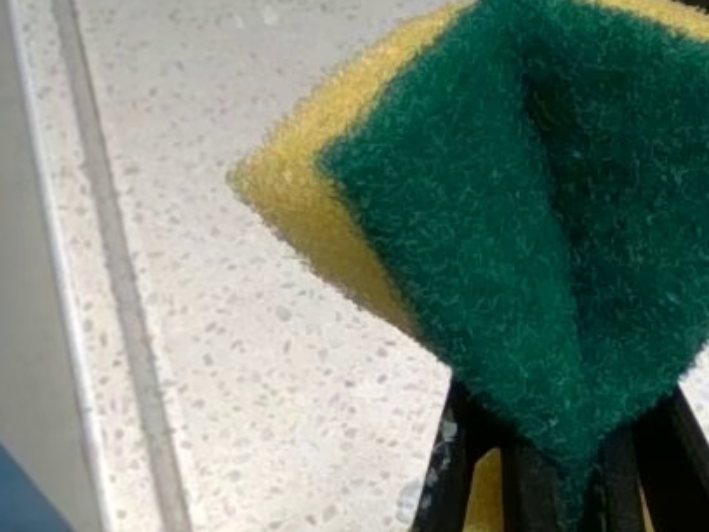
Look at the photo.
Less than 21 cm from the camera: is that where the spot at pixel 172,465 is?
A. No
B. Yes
A. No
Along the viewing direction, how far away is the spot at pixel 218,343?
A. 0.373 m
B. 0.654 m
A. 0.373 m
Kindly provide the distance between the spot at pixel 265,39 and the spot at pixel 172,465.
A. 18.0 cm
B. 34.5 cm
A. 18.0 cm
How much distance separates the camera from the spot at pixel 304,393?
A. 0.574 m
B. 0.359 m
B. 0.359 m
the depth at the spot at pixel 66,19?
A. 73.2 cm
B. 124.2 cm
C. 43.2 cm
C. 43.2 cm
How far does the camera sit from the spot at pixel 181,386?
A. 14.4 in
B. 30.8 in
A. 14.4 in
